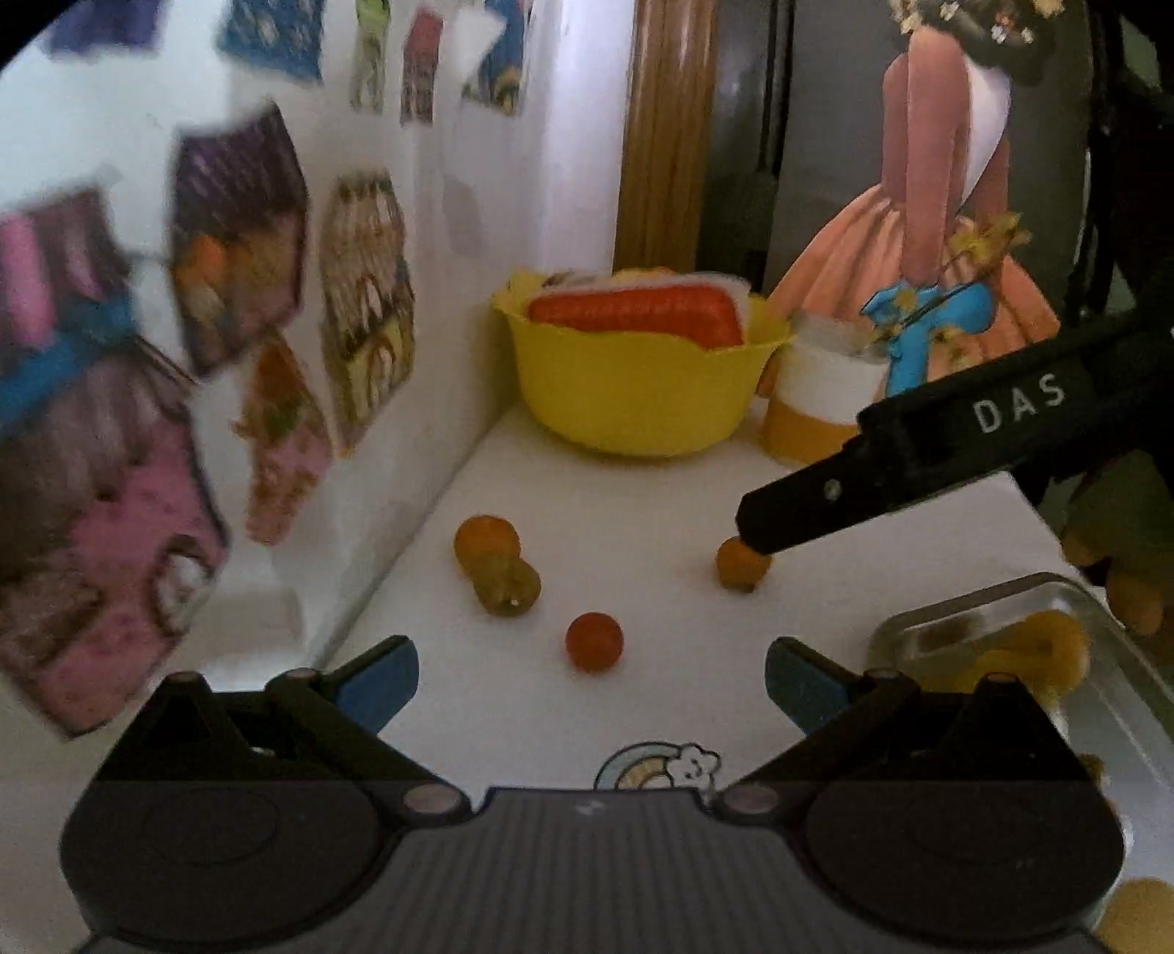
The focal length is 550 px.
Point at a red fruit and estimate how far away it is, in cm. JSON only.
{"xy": [593, 640], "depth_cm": 21.4}
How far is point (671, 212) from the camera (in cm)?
42.8
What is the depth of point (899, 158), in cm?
54.3
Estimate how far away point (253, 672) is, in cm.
13.8
